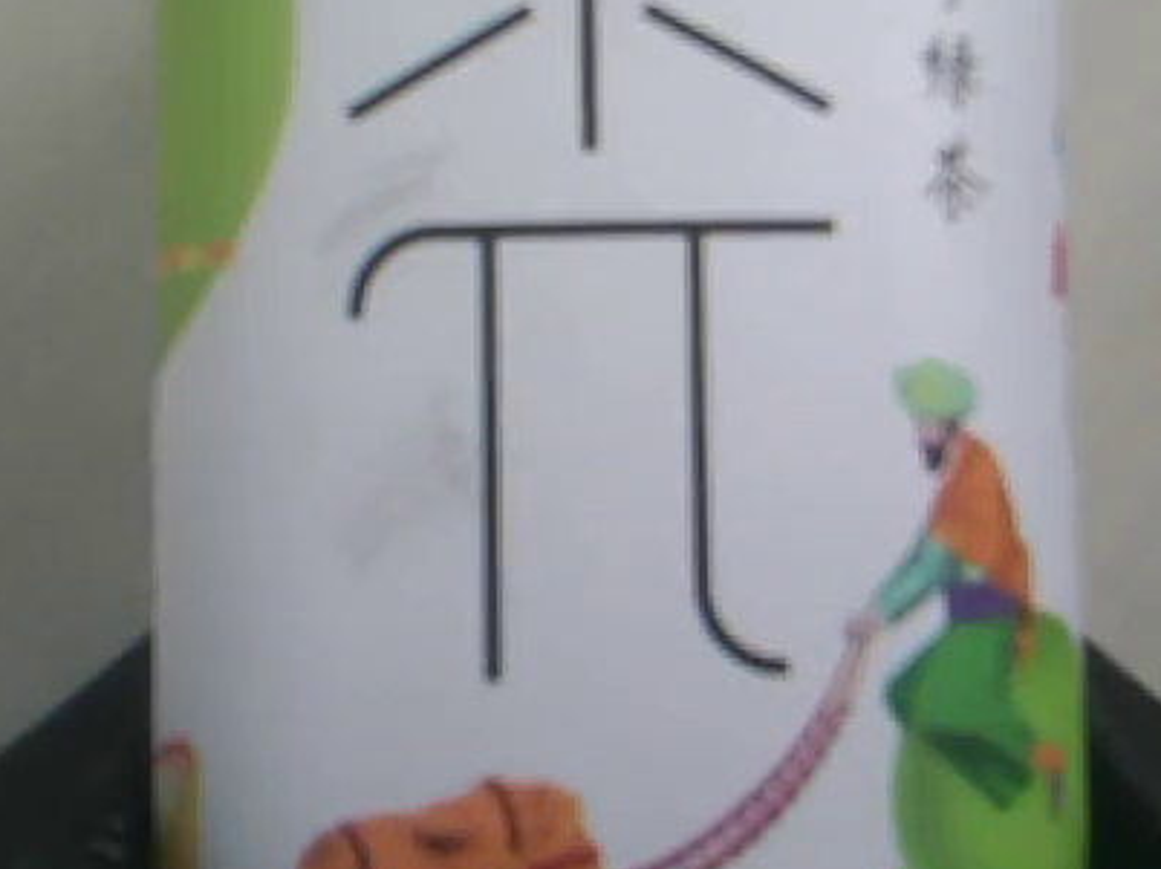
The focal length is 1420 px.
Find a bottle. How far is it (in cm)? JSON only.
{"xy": [619, 682], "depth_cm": 7.7}
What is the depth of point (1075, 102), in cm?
15.0
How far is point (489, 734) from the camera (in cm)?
7.7
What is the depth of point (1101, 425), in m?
0.148
